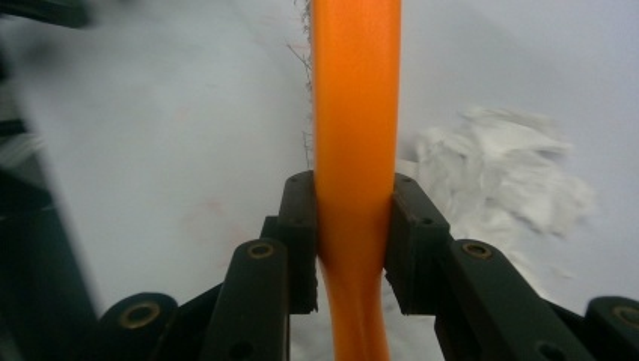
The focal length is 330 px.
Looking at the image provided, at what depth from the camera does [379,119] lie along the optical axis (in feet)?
0.27

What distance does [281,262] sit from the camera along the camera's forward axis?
0.07 metres

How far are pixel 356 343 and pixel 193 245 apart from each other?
154 millimetres

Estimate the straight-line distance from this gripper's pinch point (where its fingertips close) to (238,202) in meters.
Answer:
0.12

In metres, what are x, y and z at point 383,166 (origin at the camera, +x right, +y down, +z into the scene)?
(0.017, -0.004, 0.086)

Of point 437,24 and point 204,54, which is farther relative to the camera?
point 204,54

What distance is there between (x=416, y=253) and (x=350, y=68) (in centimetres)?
4.7

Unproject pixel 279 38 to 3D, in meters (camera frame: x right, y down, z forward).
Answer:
(-0.029, -0.104, 0.239)

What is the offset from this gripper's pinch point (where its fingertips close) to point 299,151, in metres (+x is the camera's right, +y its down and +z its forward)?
(-0.022, -0.026, 0.103)

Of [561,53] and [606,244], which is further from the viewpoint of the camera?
[561,53]

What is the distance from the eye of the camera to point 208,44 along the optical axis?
25.3 cm

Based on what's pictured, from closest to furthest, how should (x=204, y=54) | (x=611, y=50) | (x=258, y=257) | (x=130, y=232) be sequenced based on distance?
(x=258, y=257) < (x=611, y=50) < (x=130, y=232) < (x=204, y=54)

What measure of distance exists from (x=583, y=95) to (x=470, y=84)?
5.9 centimetres

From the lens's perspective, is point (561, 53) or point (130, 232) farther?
point (130, 232)

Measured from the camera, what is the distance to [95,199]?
9.61 inches

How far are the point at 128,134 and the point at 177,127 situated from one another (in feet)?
0.14

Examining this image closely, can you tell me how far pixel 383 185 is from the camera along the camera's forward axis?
0.09 m

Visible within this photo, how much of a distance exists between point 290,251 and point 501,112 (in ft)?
0.56

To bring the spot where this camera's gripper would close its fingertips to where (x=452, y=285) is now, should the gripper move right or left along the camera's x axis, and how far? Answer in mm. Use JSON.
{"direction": "right", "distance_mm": 19}

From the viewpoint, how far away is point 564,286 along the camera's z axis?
16.4 centimetres

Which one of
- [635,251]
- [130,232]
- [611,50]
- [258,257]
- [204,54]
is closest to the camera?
[258,257]

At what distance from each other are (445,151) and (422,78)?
0.05 metres

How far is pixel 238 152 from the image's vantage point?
8.87 inches

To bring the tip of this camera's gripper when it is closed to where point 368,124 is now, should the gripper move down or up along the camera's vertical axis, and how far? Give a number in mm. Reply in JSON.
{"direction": "up", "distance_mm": 21}

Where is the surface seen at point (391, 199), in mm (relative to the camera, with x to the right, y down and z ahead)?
(20, 5, 90)

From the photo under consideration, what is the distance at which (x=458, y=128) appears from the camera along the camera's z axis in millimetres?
192

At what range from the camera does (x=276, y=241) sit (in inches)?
2.94
